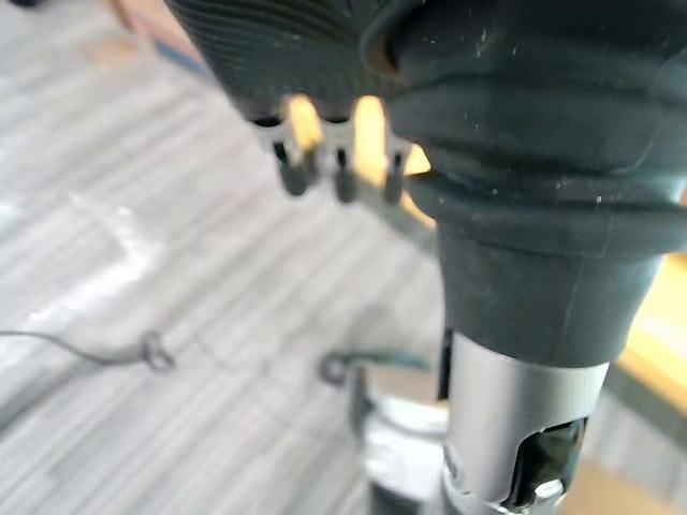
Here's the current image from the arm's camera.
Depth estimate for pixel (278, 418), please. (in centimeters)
about 51.0 centimeters
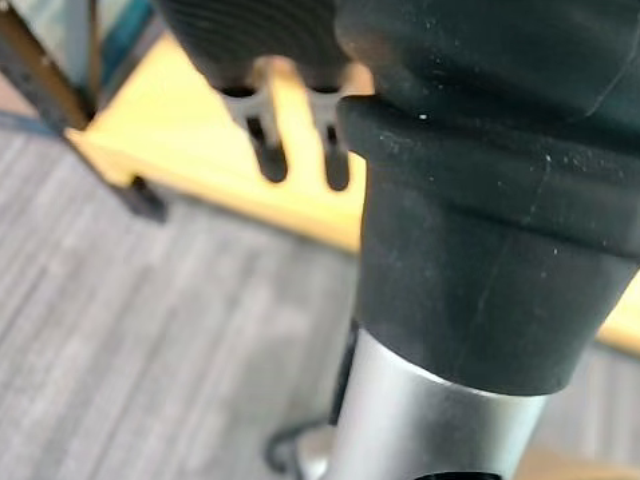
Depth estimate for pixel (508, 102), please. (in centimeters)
about 6.7 centimeters
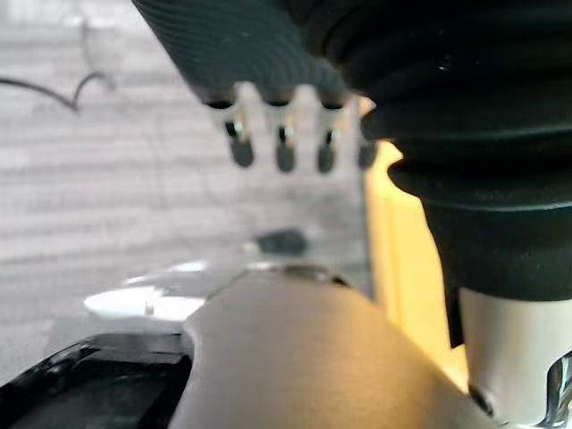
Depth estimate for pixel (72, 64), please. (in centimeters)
about 55.2 centimeters
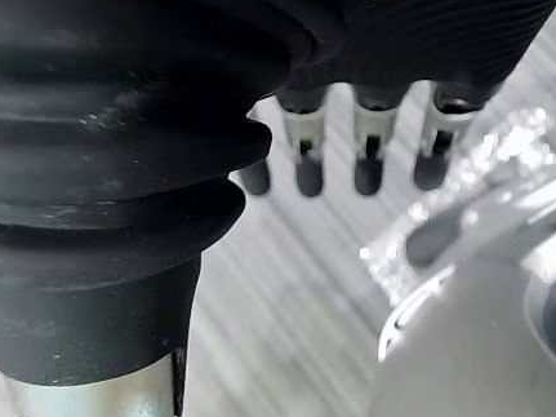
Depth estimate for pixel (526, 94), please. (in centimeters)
about 53.5 centimeters
